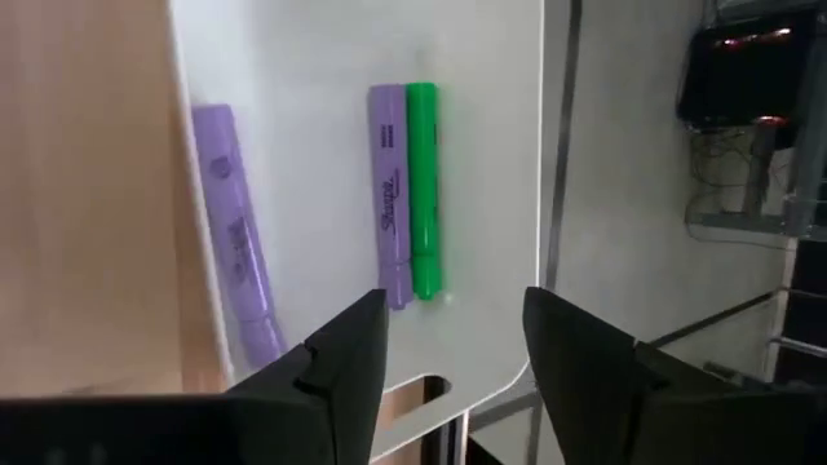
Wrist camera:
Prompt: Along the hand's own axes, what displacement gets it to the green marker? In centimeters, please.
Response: 1.0 centimetres to the left, 0.3 centimetres up, 12.6 centimetres forward

